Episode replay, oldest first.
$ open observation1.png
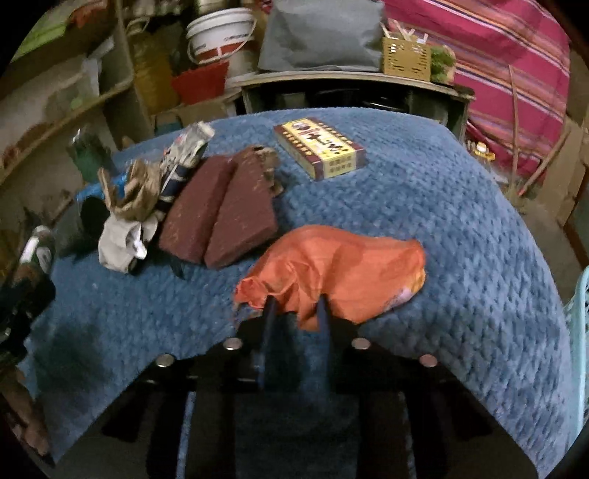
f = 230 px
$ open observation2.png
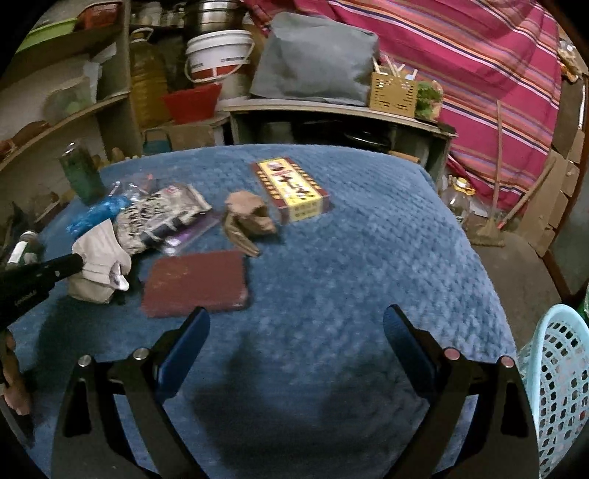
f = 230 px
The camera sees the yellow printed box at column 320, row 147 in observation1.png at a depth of 213 millimetres.
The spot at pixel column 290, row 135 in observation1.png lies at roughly 244 millimetres from the camera.
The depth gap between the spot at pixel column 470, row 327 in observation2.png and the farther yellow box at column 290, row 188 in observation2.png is 117 millimetres.
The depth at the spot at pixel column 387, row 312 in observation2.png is 107 millimetres.
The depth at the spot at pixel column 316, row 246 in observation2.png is 206 millimetres.
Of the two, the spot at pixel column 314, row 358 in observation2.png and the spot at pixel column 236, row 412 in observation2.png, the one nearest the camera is the spot at pixel column 236, row 412 in observation2.png.
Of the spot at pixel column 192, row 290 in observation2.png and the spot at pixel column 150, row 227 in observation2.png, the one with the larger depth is the spot at pixel column 150, row 227 in observation2.png.
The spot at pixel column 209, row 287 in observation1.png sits 141 millimetres from the camera.
